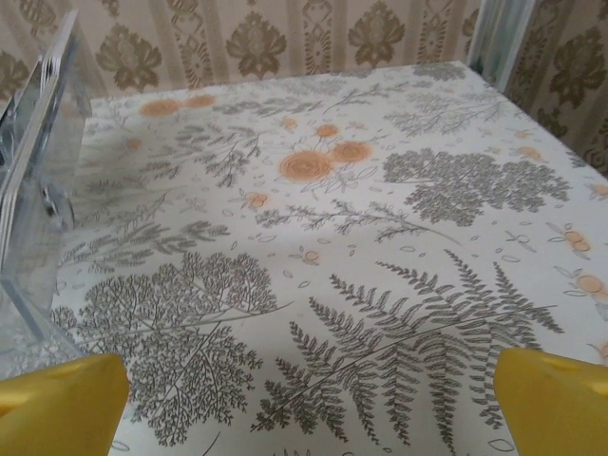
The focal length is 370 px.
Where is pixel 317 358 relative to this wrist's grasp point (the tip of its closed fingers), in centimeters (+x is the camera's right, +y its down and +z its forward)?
(0.4, 2.7, 8.5)

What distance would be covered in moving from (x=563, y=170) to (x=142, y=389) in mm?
314

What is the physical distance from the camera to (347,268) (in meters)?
0.218

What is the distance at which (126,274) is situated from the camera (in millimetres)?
219

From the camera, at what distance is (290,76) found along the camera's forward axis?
1.457 feet

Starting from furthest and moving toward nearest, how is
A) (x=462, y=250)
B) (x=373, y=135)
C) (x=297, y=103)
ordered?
(x=297, y=103), (x=373, y=135), (x=462, y=250)

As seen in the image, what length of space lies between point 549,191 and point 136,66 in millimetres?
419

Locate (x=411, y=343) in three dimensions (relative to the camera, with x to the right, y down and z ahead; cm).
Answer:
(5.2, 5.7, 18.2)

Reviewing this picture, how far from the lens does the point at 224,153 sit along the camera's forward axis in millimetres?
309

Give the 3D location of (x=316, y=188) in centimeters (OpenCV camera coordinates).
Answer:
(0.7, -2.9, 27.2)

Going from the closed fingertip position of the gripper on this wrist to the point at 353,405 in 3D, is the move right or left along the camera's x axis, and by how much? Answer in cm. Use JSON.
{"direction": "right", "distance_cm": 2.0}

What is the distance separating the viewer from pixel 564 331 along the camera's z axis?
0.604ft

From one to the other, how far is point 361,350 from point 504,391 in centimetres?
9.5

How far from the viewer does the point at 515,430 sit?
8.7 cm

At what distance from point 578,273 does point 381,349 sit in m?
0.126

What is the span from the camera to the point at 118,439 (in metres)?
0.155

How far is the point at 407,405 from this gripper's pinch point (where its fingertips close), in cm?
9.1

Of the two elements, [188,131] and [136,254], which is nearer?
[136,254]

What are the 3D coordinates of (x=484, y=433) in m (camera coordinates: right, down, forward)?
(0.074, 0.085, 0.152)

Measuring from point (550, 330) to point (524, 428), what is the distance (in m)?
0.126

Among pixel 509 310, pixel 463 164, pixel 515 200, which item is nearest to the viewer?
pixel 509 310

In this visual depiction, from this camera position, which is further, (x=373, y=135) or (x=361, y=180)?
(x=373, y=135)

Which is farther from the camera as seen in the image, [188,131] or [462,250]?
[188,131]

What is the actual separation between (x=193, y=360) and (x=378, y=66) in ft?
1.330

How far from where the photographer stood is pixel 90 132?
1.120 feet

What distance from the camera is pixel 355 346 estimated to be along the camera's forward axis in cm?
18.2

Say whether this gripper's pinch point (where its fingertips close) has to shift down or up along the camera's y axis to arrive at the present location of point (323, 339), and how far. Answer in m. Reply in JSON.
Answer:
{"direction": "down", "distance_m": 0.020}
